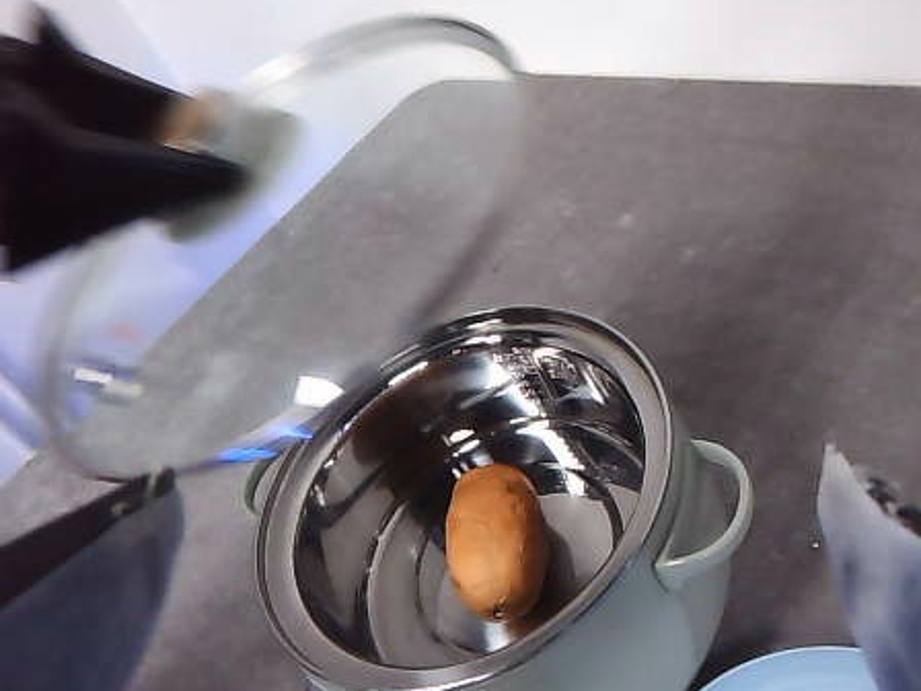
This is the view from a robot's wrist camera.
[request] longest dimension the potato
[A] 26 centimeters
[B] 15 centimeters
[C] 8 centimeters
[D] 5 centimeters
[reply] C
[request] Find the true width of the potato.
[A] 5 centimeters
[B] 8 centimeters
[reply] A
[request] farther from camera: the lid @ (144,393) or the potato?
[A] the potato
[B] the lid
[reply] A
